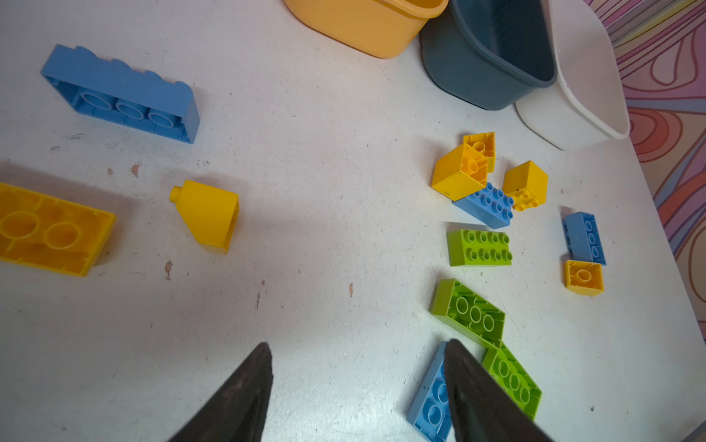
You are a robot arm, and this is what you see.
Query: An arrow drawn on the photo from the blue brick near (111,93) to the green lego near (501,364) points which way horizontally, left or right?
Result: right
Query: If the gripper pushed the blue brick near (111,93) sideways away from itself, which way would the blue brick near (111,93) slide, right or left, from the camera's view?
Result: left
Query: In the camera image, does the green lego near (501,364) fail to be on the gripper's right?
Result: no
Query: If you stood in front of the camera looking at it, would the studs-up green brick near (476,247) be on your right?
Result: no
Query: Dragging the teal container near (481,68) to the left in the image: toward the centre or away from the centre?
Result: toward the centre
